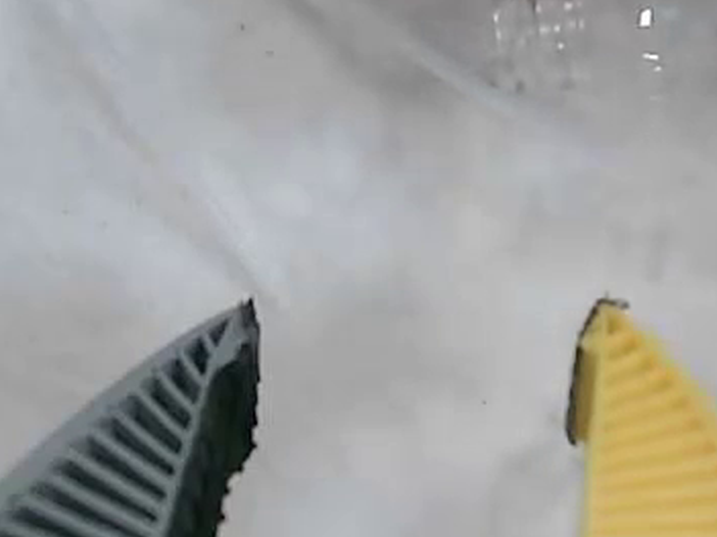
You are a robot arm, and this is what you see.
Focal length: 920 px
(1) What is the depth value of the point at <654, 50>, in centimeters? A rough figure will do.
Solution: 18 cm
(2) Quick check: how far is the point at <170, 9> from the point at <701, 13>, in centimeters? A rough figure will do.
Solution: 10 cm
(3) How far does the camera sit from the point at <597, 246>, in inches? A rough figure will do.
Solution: 7 in
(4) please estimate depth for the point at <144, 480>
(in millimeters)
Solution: 95 mm
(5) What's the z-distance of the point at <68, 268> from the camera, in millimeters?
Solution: 176 mm
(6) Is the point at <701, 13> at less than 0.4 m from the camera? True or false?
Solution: True
